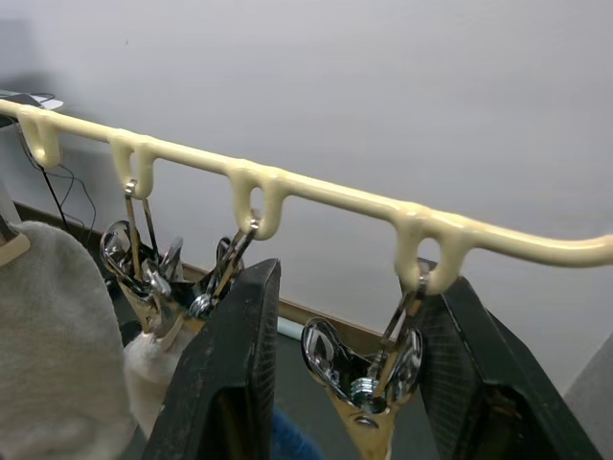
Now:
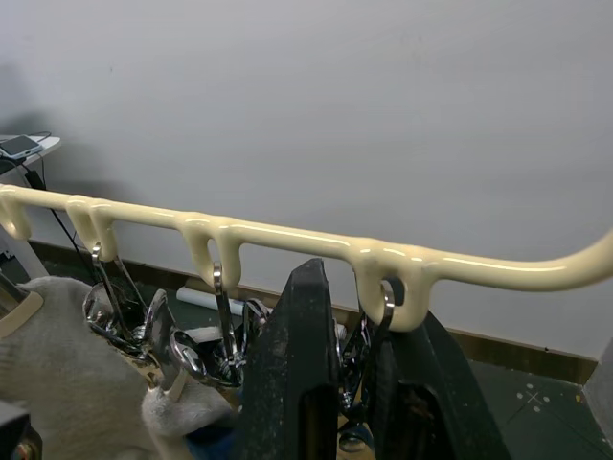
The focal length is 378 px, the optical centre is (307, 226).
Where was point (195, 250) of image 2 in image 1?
[241, 196]
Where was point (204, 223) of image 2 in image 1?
[254, 171]
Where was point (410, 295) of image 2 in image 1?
moved
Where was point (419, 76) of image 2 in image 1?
[432, 92]
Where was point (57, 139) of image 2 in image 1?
[60, 103]
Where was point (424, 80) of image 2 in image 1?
[437, 97]
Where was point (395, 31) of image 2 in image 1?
[415, 45]
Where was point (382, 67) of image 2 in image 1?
[398, 79]
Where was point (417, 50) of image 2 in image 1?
[434, 67]
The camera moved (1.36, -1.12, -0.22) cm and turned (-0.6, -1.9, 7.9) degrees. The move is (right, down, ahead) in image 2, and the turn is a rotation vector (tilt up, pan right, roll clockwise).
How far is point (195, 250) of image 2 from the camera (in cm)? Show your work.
In image 1: (241, 196)
Lens distortion: small
Corrected for the turn = (241, 196) rotated by (0.6, 1.9, -7.9) degrees = (250, 201)
Parallax in x = 250 - 195 = 55 px
Pixels from centre = 250 - 307 = -57 px
Depth = (focal length × move right - pixels from centre × move ahead) / parallax = (378 × 1.36 - (-57) × (-0.22)) / 55 = (514.08 - 12.54) / 55 = 501.54 / 55 = 9.1 cm
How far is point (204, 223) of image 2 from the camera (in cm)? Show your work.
In image 1: (254, 171)
Lens distortion: small
Corrected for the turn = (254, 171) rotated by (0.6, 1.9, -7.9) degrees = (259, 174)
Parallax in x = 259 - 204 = 55 px
Pixels from centre = 259 - 307 = -48 px
Depth = (focal length × move right - pixels from centre × move ahead) / parallax = (378 × 1.36 - (-48) × (-0.22)) / 55 = (514.08 - 10.56) / 55 = 503.52 / 55 = 9.2 cm
